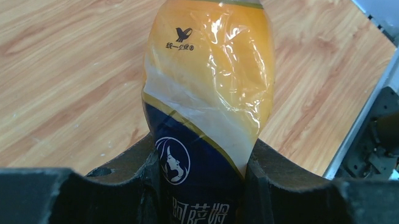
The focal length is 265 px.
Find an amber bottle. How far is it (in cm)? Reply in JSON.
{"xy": [211, 64], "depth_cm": 7.8}
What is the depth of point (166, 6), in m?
0.09
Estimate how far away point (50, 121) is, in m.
0.26
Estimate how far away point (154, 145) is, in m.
0.10
